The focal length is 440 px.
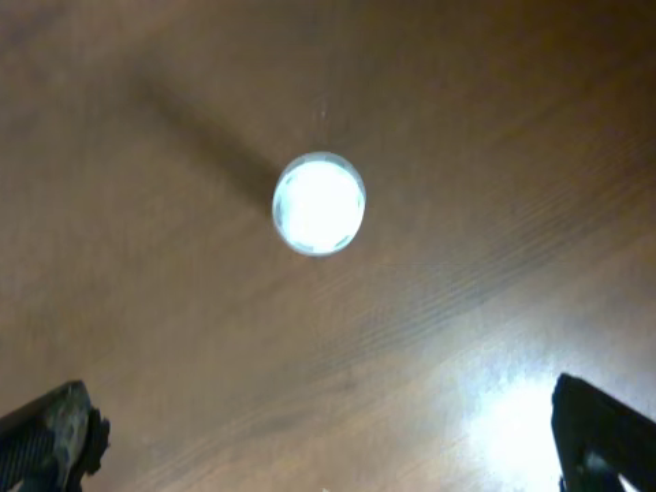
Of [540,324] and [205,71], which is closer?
[205,71]

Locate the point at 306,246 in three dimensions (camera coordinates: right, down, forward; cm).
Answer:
(-0.8, 0.0, 16.9)

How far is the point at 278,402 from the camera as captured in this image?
0.998 ft

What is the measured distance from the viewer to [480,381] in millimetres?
320

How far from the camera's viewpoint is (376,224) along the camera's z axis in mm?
305

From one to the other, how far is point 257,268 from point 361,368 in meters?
0.100

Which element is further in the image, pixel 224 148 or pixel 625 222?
pixel 625 222

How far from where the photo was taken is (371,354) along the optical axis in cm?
31.0

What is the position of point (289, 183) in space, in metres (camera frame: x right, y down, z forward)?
(-0.015, -0.023, 0.166)

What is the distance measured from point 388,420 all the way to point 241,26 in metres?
0.286

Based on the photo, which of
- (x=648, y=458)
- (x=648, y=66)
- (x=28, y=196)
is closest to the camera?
(x=648, y=458)

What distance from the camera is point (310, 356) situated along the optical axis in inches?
12.01

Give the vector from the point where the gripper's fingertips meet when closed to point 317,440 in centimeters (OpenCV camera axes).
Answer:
(-0.2, 10.1, 21.4)

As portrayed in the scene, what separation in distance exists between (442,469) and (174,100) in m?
0.316

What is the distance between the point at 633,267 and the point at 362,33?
0.832 feet

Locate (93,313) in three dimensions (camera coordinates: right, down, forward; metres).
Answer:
(-0.157, 0.045, 0.287)

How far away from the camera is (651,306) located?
0.332m

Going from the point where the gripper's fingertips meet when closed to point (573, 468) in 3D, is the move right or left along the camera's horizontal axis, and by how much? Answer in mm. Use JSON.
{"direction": "right", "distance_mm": 52}

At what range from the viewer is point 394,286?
0.309m

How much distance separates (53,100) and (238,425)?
24.9 cm

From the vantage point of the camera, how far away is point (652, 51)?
32.1 centimetres

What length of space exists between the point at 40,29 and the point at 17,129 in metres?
0.066

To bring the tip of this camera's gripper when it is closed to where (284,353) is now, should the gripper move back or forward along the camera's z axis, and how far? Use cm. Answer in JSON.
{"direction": "forward", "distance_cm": 20.8}

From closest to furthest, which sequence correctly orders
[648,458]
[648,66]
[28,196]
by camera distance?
[648,458] → [28,196] → [648,66]

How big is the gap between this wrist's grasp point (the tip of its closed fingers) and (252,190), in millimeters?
217

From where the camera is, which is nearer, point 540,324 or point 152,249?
point 152,249

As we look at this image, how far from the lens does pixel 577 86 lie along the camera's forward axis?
316 millimetres
